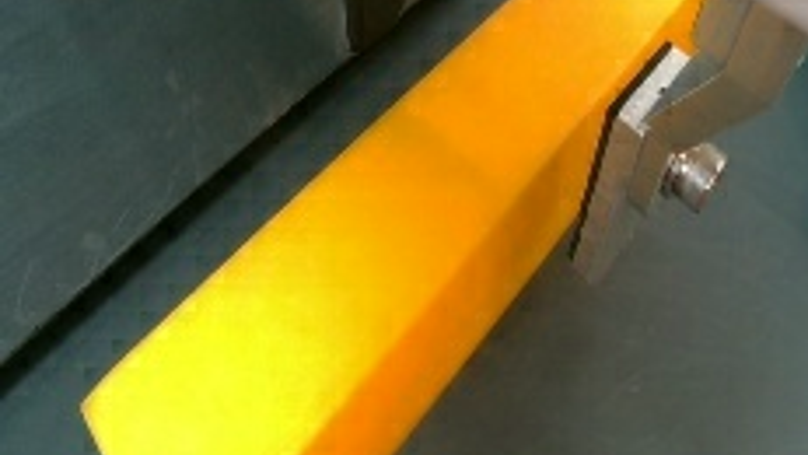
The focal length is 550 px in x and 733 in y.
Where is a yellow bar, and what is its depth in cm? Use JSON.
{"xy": [243, 432], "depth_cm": 9.9}
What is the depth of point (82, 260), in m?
0.15
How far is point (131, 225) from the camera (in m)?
0.15
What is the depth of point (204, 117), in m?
0.16
